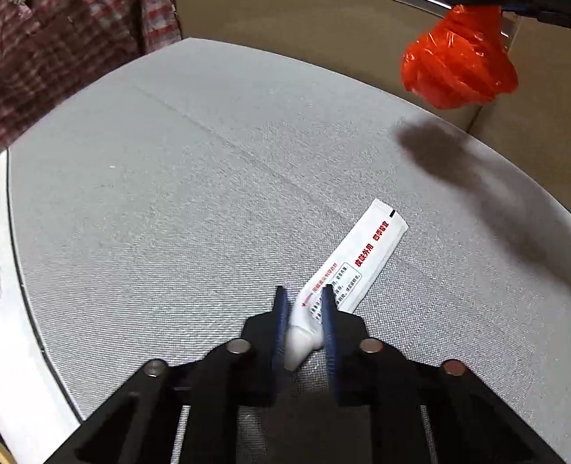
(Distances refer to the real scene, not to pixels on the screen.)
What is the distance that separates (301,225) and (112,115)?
0.24 meters

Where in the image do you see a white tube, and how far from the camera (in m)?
(352, 267), 0.145 m

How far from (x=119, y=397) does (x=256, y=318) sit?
0.06m

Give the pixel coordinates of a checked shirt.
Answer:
(51, 24)

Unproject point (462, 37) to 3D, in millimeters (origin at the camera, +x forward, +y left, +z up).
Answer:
(106, -103, 116)

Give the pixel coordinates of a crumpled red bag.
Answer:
[456, 64]

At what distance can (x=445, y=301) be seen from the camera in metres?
0.13

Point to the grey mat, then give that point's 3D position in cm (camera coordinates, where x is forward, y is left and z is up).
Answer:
(172, 202), at (16.6, 7.4, 1.8)

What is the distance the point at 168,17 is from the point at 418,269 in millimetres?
620

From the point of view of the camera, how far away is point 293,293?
0.14 metres

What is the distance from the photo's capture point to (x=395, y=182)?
18.3 centimetres

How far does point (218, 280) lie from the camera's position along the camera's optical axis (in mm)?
139

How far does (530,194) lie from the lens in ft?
0.62

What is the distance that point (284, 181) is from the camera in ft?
0.59

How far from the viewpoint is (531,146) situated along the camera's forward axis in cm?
19.4

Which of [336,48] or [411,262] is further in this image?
[336,48]

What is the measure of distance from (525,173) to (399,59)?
195mm

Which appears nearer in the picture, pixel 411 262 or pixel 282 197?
pixel 411 262

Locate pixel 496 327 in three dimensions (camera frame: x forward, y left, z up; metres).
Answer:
(0.121, -0.125, -0.059)

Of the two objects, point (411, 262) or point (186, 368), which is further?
point (411, 262)

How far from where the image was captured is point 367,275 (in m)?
0.14
